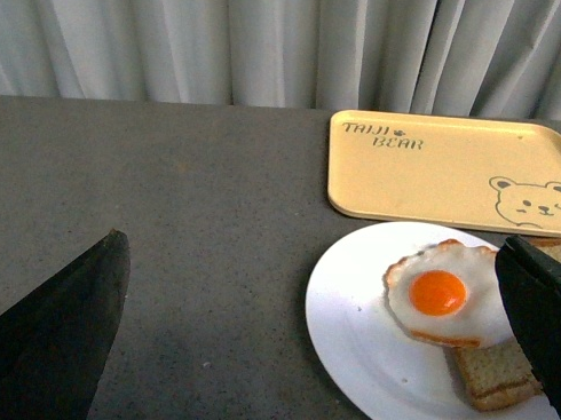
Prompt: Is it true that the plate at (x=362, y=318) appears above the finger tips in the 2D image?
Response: no

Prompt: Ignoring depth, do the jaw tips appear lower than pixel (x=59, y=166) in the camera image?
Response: yes

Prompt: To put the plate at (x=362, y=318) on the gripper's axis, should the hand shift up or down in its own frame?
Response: down

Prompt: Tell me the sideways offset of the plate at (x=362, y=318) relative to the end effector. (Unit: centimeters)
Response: 6.8 right

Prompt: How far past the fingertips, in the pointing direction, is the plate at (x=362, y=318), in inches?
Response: 7.0

